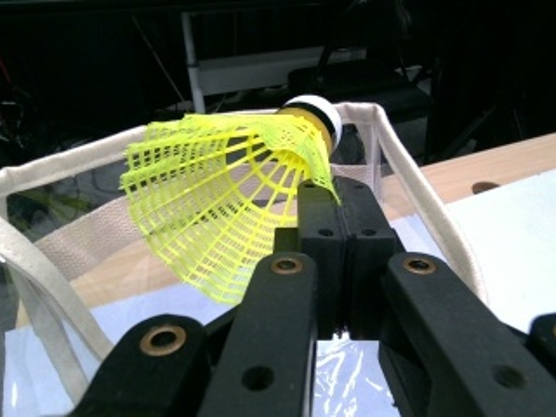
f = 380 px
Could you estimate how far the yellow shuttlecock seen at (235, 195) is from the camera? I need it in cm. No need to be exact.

around 17 cm

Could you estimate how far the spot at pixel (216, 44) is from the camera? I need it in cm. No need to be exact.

around 155 cm

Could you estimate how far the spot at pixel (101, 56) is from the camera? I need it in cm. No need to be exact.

around 147 cm

